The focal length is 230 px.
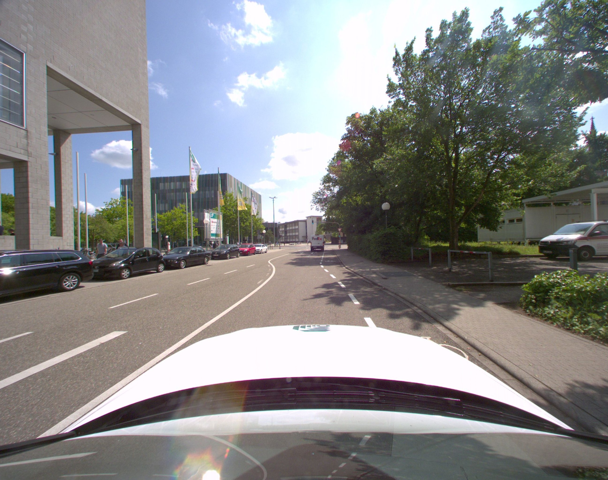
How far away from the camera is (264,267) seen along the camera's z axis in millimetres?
13989

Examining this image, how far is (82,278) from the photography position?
854 cm

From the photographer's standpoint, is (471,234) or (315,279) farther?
(471,234)

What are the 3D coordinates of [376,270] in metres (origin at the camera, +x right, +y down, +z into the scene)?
(3.25, 1.50, 10.80)

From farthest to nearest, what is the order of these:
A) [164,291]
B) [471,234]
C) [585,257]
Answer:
[471,234]
[585,257]
[164,291]

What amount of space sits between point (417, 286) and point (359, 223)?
14.2m

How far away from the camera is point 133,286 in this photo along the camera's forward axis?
27.9 ft

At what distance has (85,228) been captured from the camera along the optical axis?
2648cm

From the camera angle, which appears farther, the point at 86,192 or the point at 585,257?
the point at 86,192

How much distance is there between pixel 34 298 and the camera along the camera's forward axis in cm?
707

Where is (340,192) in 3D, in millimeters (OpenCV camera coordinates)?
(3233, -4635, 23004)

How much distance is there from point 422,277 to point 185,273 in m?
11.5

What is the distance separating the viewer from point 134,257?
1110 cm

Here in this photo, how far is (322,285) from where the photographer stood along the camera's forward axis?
25.3 feet

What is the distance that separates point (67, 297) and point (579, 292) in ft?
40.7

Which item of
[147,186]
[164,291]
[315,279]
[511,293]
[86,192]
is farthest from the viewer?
[86,192]

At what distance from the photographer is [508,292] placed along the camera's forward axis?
5.67 m

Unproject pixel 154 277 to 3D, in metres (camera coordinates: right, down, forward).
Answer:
(-7.58, 1.87, 11.20)

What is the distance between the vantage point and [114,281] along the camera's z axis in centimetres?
983

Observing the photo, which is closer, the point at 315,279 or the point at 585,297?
the point at 585,297

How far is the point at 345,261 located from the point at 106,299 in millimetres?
12698

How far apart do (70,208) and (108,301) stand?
1426cm

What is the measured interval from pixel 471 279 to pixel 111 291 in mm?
12159
